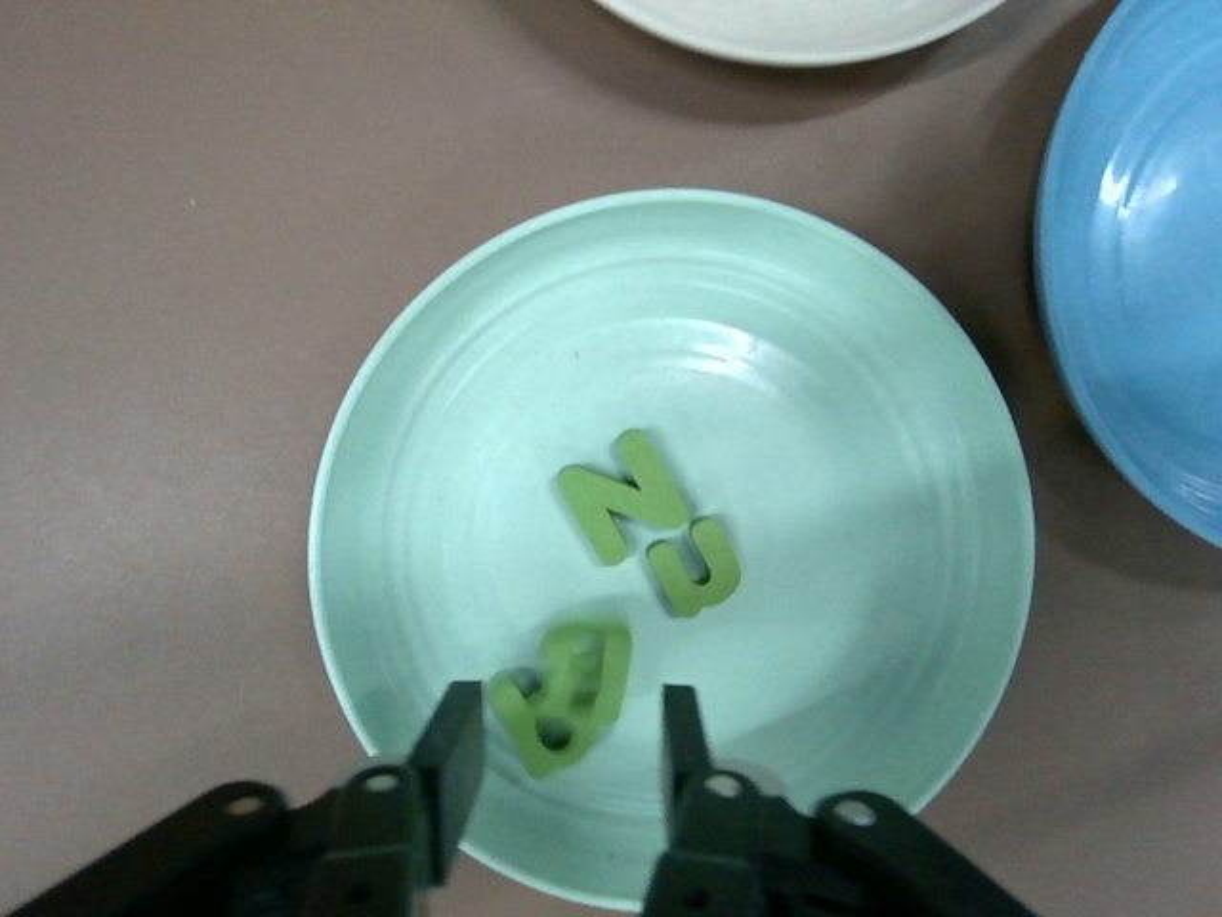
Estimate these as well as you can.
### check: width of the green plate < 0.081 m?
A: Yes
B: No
B

